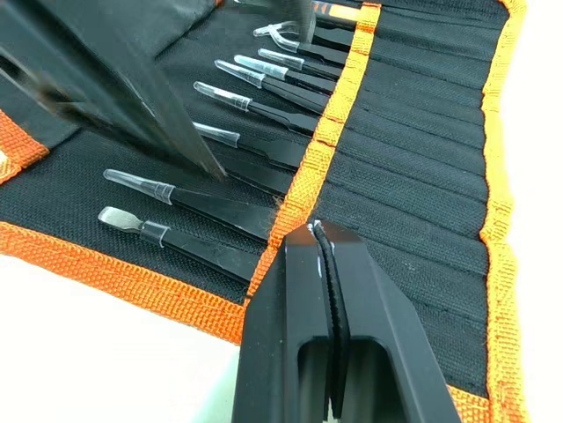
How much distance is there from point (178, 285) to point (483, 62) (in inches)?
6.81

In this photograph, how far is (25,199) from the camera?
0.11 metres

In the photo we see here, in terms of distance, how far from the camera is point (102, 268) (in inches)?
3.80

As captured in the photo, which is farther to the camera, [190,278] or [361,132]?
[361,132]

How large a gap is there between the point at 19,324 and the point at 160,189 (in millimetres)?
53

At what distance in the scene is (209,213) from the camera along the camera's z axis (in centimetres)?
10.9

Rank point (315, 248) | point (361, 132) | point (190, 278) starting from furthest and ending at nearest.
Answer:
point (361, 132) → point (190, 278) → point (315, 248)

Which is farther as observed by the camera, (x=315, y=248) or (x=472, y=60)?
(x=472, y=60)

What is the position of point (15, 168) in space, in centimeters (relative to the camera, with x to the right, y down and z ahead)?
(-8.6, -1.3, 11.2)

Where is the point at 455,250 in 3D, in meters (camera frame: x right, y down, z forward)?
(0.053, 0.013, 0.106)

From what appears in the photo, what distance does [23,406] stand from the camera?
8.4 cm

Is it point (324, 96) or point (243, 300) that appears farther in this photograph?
point (324, 96)

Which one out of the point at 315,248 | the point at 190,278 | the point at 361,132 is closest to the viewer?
the point at 315,248

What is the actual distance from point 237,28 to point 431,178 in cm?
12.1

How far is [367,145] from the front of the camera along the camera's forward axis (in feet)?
0.43

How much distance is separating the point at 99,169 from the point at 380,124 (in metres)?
0.10

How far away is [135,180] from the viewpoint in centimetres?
11.3

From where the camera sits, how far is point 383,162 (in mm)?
125

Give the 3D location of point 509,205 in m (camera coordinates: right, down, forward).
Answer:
(0.079, -0.001, 0.120)

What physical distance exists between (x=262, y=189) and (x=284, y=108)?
0.04 m

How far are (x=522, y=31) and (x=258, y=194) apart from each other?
16.3cm

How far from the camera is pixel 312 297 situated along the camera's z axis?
63 millimetres

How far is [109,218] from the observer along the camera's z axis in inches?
4.16
